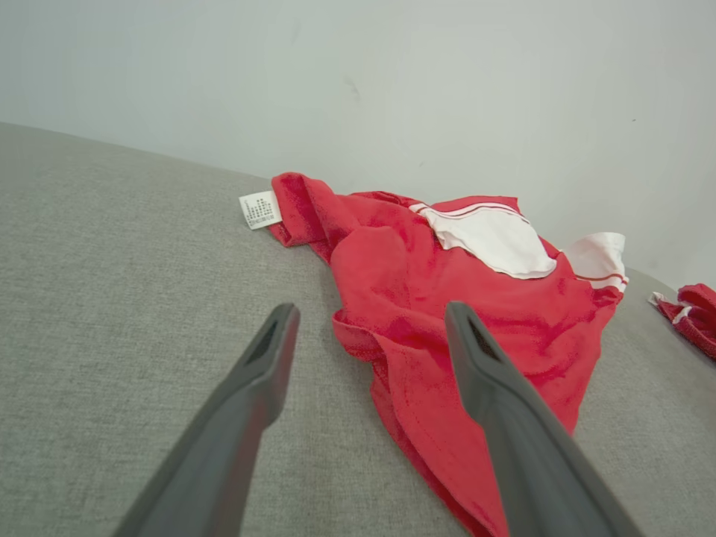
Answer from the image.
Prompt: Calculate the distance from the point at x=593, y=219 to the point at x=588, y=181.
A. 0.8 in
B. 3.8 in
C. 2.3 in
D. 1.3 in
Response: B

Prompt: Calculate the distance from the point at x=288, y=237 to the point at x=563, y=403.
A. 12.9 in
B. 5.1 in
C. 8.1 in
Response: C

Prompt: Calculate the distance from the point at x=385, y=35 to the point at x=133, y=468.
A. 14.7 in
B. 33.0 in
C. 9.8 in
D. 22.0 in
Response: D

Prompt: From the camera, how far is the point at x=499, y=68?
A. 46.9 in
B. 21.8 in
C. 216.7 in
D. 100.8 in
Response: B

Prompt: How far does the point at x=593, y=219 lie from the point of view of this shot?
A. 19.8 in
B. 44.6 in
C. 29.7 in
Response: C

Prompt: Does the camera see the point at x=588, y=181 from a shorter distance than the point at x=563, y=403?
A. No
B. Yes
Response: A

Prompt: Which is the far one, the point at x=133, y=468 or the point at x=385, y=35?
A. the point at x=133, y=468
B. the point at x=385, y=35
Response: B

Prompt: From the camera, how far is the point at x=288, y=237?
A. 22.1 in
B. 10.5 in
C. 15.2 in
D. 32.0 in
Response: B

